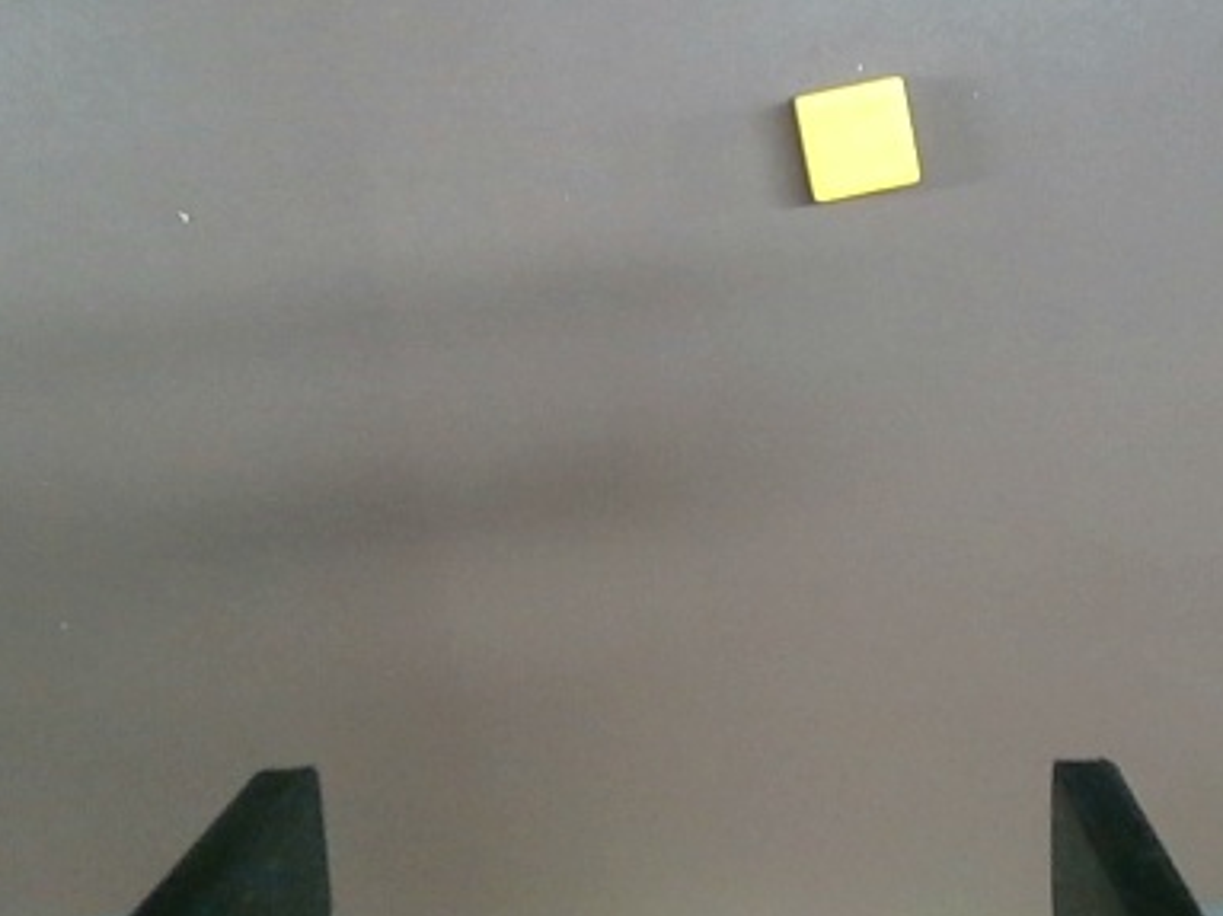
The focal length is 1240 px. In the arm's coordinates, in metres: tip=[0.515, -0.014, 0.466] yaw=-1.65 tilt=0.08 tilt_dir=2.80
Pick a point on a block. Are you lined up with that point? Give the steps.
Block: pixel (860, 145)
Where the gripper would land: (760, 270)
Gap right in the image ~ 0.048 m
Gap up in the image ~ 0.064 m
Image right, in the arm's axes = (cos(yaw), sin(yaw)) = (cos(-1.65), sin(-1.65)) = (-0.079, -0.997)
Image up, in the arm's axes = (-sin(yaw), cos(yaw)) = (0.997, -0.079)
Move = gap right * image right + gap up * image up = 0.048 * (-0.079, -0.997) + 0.064 * (0.997, -0.079) = (0.060, -0.053) m
Goal = tip + move = (0.515, -0.014) + (0.060, -0.053) = (0.575, -0.067) m
Length of the move = sqrt(0.060**2 + (-0.053)**2) = 0.080 m
Lined up (within 0.02 m)? 0.080 >= 0.02, so no
